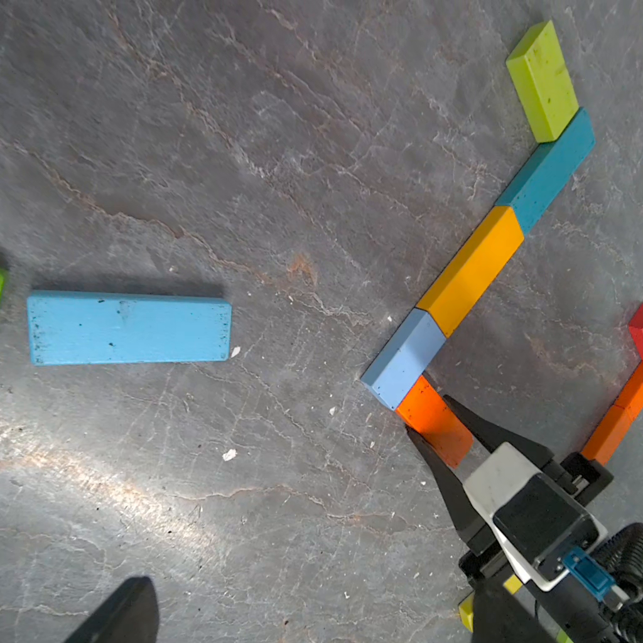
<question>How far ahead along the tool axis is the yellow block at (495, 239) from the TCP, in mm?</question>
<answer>Roughly 230 mm ahead of the tips.</answer>
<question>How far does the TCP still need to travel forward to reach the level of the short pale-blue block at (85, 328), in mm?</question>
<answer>That'd be 110 mm.</answer>
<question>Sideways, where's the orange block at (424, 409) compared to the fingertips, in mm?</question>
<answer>Something like 82 mm right.</answer>
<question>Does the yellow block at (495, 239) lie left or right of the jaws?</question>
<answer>Right, no doubt.</answer>
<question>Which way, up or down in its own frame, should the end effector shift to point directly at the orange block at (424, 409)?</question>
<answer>In the gripper frame, pointing straight at the orange block at (424, 409) requires the gripper to move down.</answer>
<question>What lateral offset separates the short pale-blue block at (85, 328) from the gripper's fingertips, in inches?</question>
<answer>For the short pale-blue block at (85, 328): 3.9 in left.</answer>
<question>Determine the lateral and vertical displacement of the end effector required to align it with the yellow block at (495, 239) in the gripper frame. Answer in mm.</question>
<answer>In the tool frame, pointing the fingers straight at the yellow block at (495, 239) calls for a shift of 127 mm right and 30 mm up.</answer>
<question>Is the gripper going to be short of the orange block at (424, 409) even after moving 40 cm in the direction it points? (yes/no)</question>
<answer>No</answer>
